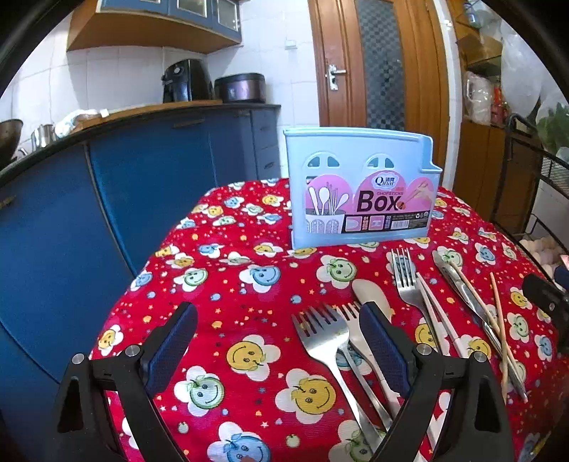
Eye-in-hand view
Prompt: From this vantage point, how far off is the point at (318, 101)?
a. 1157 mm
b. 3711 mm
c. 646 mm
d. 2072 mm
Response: a. 1157 mm

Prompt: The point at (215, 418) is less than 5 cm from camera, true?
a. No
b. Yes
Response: a. No

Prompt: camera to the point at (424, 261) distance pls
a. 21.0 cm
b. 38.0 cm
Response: a. 21.0 cm

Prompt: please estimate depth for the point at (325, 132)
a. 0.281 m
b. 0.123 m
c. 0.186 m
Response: c. 0.186 m

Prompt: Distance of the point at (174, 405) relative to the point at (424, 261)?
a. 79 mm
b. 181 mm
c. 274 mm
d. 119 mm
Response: c. 274 mm

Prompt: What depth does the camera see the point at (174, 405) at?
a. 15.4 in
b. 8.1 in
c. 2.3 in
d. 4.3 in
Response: d. 4.3 in

